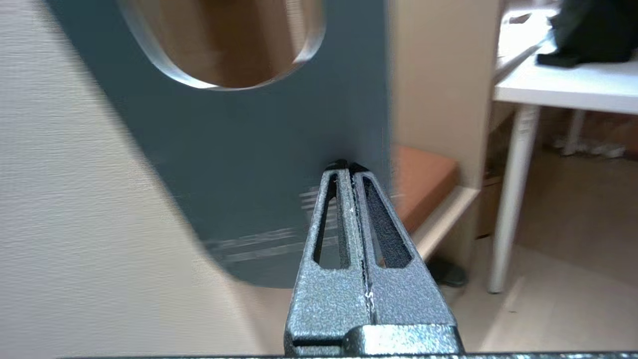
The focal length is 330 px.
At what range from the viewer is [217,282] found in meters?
0.196

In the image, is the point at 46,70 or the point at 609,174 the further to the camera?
the point at 609,174

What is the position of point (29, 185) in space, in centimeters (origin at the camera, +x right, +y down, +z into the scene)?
(-10.6, -0.2, 11.7)

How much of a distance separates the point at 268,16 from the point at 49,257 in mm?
138

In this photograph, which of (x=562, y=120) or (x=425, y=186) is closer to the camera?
(x=425, y=186)

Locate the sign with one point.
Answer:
[249,149]

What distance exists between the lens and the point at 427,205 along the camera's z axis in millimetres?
802

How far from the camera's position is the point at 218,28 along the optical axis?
0.440 ft

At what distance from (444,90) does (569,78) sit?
0.257 metres

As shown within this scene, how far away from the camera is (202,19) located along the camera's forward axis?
12.9 cm

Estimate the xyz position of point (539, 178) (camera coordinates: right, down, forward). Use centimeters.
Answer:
(102.7, -5.1, 151.2)

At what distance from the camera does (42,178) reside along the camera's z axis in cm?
12.0

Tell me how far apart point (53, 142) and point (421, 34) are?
2.668ft

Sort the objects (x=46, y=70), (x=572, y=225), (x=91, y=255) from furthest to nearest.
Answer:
1. (x=572, y=225)
2. (x=91, y=255)
3. (x=46, y=70)

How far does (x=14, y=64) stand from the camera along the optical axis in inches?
4.20

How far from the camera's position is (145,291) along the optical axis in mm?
162

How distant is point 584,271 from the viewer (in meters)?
1.102

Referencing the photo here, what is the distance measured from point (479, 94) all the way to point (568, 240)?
830 millimetres
